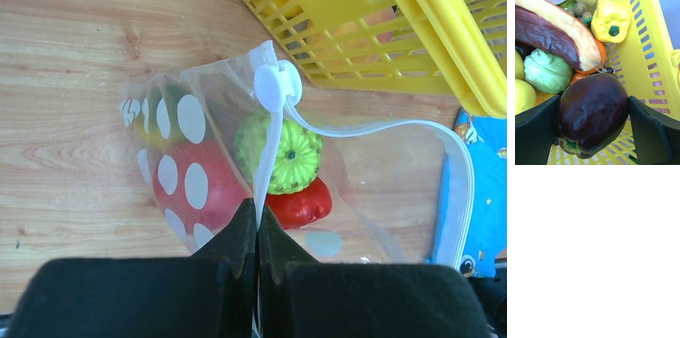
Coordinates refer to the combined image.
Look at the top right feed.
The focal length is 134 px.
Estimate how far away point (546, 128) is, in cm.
10.7
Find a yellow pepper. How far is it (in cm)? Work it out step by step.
Location: (610, 19)
Edges: (593, 16), (628, 27)
Apparent size = √((628 − 593)² + (27 − 16)²) = 37 px
True size ≈ 6.9 cm
Depth = focal length × true size / apparent size = 134 × 6.9 / 37 = 25.0 cm
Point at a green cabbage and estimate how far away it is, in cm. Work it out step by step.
Location: (547, 72)
Edges: (539, 90), (553, 55)
Apparent size = √((553 − 539)² + (90 − 55)²) = 38 px
True size ≈ 7.5 cm
Depth = focal length × true size / apparent size = 134 × 7.5 / 38 = 26.4 cm
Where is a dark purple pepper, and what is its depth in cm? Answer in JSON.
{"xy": [592, 113], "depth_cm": 11.1}
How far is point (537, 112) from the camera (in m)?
0.096
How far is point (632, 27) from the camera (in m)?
0.253
